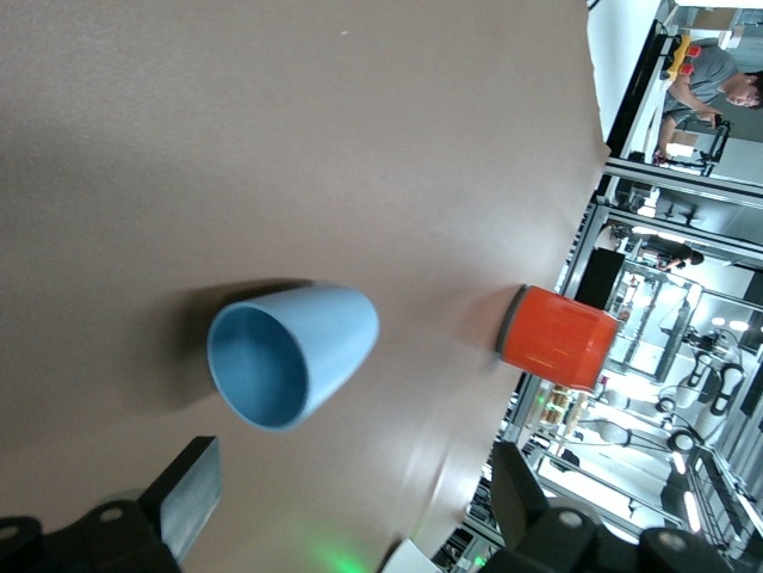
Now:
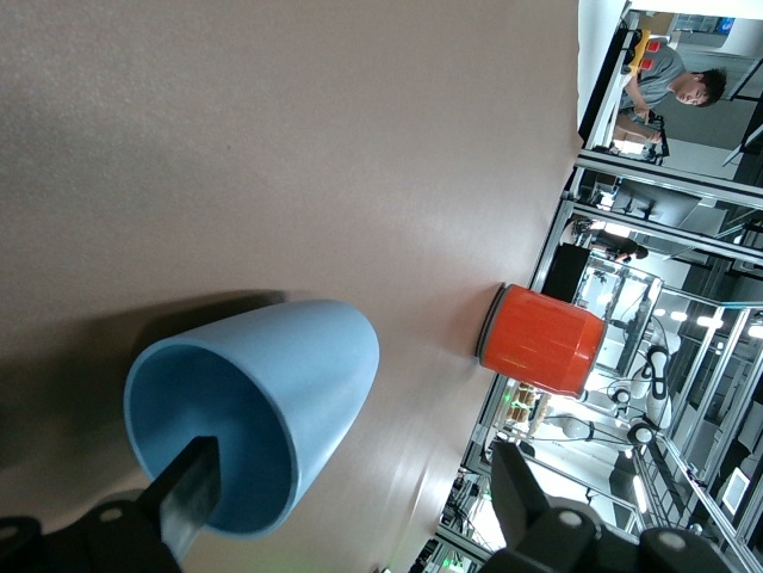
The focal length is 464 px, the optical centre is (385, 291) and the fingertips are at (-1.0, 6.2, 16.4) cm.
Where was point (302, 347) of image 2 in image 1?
[318, 318]
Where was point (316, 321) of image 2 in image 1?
[327, 298]
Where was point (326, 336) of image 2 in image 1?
[332, 308]
